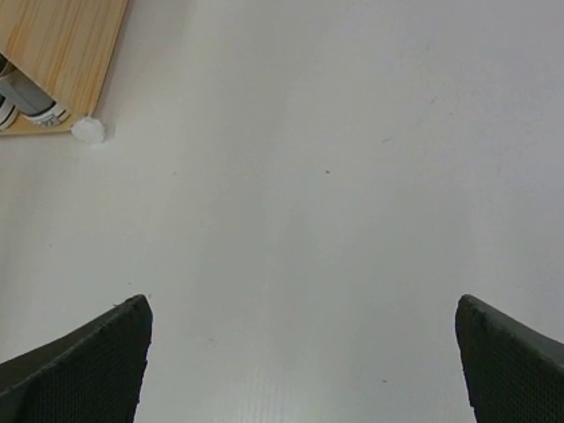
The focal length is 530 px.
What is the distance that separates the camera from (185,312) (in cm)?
50.5

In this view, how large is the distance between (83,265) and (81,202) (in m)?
0.078

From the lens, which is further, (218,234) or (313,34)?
(313,34)

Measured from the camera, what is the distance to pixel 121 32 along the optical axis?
696 millimetres

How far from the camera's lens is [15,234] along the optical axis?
607 millimetres

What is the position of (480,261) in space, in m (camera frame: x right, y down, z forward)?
(0.172, 0.043, 0.446)

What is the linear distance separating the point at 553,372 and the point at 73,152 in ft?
2.062

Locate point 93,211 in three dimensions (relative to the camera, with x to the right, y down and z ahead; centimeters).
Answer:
(-20.8, 0.1, 58.9)

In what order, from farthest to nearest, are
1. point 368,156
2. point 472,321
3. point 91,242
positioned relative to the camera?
1. point 91,242
2. point 368,156
3. point 472,321

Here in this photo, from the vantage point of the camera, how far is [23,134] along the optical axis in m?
0.668

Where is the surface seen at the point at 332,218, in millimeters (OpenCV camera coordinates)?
(49, 7, 503)

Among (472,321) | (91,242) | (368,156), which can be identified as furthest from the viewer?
(91,242)

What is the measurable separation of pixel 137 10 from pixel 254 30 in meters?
0.179

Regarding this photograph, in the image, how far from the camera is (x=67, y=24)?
585mm

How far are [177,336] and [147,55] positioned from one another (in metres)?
0.360

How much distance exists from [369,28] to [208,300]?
1.122 ft

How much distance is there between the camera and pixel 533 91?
497 millimetres

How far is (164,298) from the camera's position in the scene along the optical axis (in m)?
0.518

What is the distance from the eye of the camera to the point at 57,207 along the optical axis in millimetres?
606

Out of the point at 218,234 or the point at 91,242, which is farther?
the point at 91,242

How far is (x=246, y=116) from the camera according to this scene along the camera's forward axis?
58.2cm

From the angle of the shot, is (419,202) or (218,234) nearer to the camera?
(419,202)

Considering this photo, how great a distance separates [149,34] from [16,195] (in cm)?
25.7
